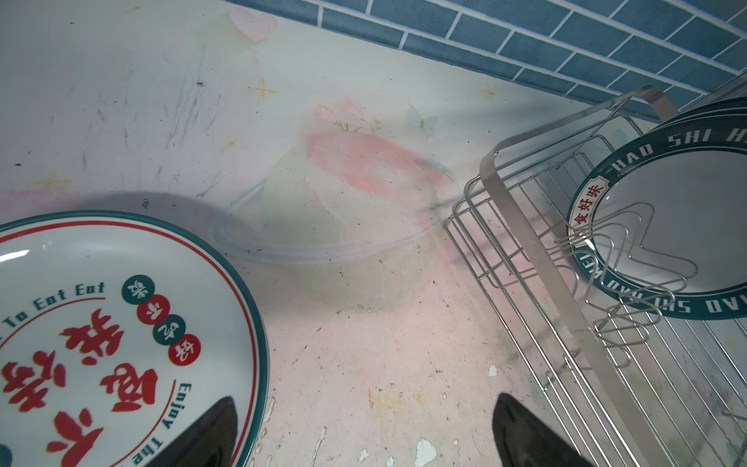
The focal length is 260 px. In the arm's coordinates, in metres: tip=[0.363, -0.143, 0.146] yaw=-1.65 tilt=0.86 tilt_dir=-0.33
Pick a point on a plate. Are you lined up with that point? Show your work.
Plate: at (133, 331)
Going straight down, the gripper lands at: (313, 381)
Gap right in the picture: about -0.120 m
Gap up in the picture: about 0.032 m
Picture right, in the arm's axes = (cos(yaw), sin(yaw)) = (cos(-1.65), sin(-1.65)) = (-0.079, -0.997)
Picture up, in the arm's axes = (-sin(yaw), cos(yaw)) = (0.997, -0.079)
Move = gap right * picture right + gap up * picture up = -0.120 * (-0.079, -0.997) + 0.032 * (0.997, -0.079) = (0.041, 0.117) m
Goal = tip + move = (0.363, -0.143) + (0.041, 0.117) = (0.404, -0.026) m
Distance to move = sqrt(0.041^2 + 0.117^2) = 0.124 m
Lined up (within 0.02 m)? 0.124 >= 0.02, so no
